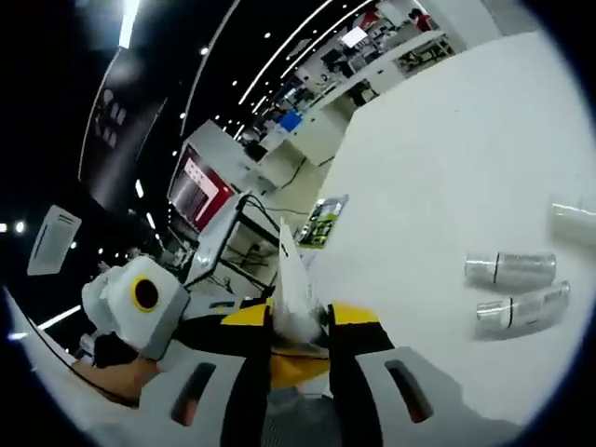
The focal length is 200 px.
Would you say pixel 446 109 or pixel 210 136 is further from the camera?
pixel 210 136

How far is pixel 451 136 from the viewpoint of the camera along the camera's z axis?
0.982ft

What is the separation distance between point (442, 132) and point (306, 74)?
5895mm

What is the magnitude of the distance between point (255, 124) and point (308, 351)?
5.835 metres

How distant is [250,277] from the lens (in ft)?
5.131

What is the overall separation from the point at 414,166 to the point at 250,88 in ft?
18.966

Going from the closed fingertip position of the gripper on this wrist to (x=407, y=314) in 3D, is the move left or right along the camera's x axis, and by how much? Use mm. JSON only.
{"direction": "right", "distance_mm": 123}

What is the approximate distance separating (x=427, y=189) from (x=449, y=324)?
0.230 m

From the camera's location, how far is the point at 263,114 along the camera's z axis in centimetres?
496.6

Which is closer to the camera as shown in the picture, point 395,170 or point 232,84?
point 395,170

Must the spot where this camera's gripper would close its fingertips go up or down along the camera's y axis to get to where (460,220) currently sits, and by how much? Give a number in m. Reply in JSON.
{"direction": "up", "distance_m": 0.055}

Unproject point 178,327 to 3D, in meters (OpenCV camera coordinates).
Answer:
(-0.104, 0.093, 0.127)

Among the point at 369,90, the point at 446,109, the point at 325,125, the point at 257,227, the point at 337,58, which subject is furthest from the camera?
the point at 337,58

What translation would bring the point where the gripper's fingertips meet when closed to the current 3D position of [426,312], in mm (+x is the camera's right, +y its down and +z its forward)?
(139, 55, 52)

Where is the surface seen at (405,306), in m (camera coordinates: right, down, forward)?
(0.135, 0.111, 0.207)

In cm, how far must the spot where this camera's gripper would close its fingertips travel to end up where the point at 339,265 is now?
23.9

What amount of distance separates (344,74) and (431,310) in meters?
3.733

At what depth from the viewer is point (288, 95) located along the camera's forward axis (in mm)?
4930

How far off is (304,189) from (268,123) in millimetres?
3075

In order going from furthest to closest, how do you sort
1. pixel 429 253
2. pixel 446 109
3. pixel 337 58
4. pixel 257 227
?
pixel 337 58 → pixel 257 227 → pixel 446 109 → pixel 429 253

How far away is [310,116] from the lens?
249.5 centimetres

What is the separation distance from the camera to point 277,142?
318.9cm

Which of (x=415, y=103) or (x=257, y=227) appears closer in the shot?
(x=415, y=103)

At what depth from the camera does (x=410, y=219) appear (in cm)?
29.0

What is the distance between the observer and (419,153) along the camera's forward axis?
0.360 m

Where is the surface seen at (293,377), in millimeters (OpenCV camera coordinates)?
(-3, 90, 85)

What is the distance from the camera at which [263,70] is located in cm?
414.9
